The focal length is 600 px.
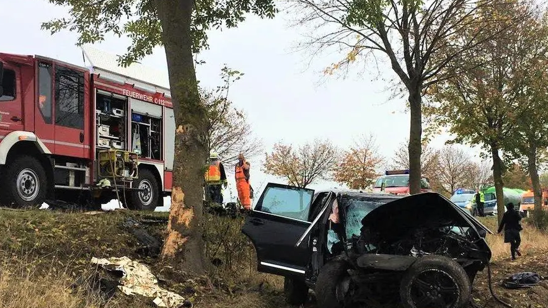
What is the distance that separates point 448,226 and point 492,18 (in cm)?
1101

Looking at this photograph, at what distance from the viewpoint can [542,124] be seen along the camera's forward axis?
19649 millimetres

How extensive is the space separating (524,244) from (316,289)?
11856 mm

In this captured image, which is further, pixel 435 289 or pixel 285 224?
pixel 285 224

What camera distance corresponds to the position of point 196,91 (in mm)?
9740

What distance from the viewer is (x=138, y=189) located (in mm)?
14819

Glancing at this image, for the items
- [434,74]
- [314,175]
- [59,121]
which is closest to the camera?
[59,121]

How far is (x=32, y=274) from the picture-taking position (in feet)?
24.8

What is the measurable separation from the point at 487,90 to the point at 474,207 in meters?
14.7

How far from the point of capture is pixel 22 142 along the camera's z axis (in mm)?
11659

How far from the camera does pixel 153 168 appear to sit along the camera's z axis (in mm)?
15619

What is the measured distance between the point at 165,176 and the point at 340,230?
9.28 metres

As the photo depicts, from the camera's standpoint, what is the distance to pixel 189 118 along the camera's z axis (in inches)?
380

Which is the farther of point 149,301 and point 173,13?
point 173,13

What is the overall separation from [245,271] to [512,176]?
148 ft

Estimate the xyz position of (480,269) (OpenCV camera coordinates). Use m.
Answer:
(2.52, 1.41, 7.25)

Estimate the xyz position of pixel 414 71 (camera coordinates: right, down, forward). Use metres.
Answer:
(3.81, -2.22, 16.38)

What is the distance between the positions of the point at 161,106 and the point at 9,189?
5.56m

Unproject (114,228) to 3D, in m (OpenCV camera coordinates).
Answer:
(-2.72, 1.28, 10.34)

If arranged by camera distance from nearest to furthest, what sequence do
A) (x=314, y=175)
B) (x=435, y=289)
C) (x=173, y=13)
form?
(x=435, y=289) → (x=173, y=13) → (x=314, y=175)

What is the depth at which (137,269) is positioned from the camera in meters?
8.39

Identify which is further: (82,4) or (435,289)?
(82,4)

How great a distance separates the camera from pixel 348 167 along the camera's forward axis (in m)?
46.7
